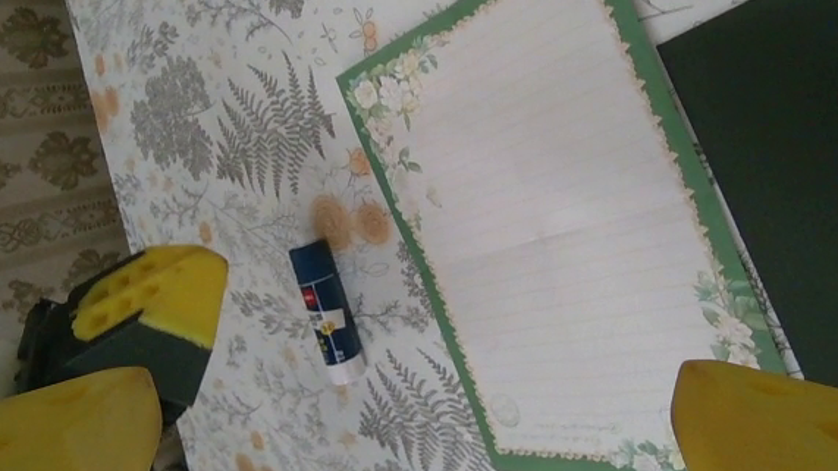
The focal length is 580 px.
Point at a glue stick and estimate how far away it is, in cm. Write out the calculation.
Location: (314, 269)
Edges: (307, 246), (352, 381)
Size in pixels = √((352 − 307)² + (381 − 246)²) = 142 px
Real size ≈ 9.6 cm
Depth = focal length × real size ÷ size in pixels = 580 × 9.6 ÷ 142 = 39.2 cm
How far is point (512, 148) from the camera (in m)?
0.28
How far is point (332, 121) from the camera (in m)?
0.37
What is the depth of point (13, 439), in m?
0.07
